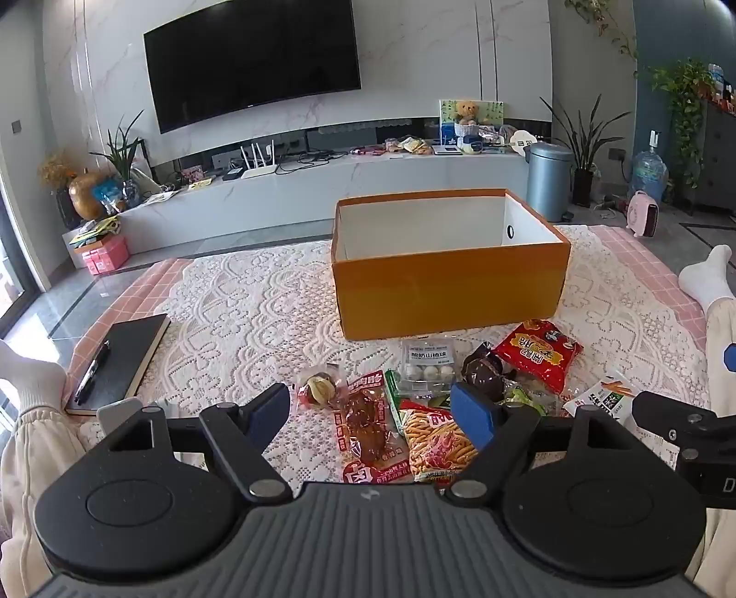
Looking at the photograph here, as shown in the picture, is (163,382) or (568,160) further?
(568,160)

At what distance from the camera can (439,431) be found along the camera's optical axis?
10.55 inches

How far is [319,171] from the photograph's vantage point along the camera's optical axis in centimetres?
162.7

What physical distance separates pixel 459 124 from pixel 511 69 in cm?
51.8

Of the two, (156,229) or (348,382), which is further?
(156,229)

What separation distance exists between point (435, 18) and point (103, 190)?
2190 mm

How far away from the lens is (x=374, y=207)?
0.532m

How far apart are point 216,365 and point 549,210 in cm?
173.1

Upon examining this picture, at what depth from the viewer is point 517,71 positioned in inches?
59.69

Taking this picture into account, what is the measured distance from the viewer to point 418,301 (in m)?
0.395

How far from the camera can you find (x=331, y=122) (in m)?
1.704

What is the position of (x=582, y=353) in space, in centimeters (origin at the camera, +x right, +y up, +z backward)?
(26.6, -5.6, -37.3)

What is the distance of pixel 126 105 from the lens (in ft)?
4.650

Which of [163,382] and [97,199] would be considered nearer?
[163,382]

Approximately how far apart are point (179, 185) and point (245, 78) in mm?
776

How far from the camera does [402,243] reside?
571 mm

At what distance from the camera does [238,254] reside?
66.6 centimetres

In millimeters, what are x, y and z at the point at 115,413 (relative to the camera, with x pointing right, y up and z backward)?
(-246, -101, -250)

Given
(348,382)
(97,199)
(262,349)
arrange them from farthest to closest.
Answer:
(97,199)
(262,349)
(348,382)

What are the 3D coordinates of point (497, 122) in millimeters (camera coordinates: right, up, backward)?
(732, 1088, -1697)

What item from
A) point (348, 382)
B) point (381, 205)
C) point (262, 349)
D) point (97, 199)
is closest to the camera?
point (348, 382)

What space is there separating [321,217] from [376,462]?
1.641 metres

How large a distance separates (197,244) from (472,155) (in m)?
1.592
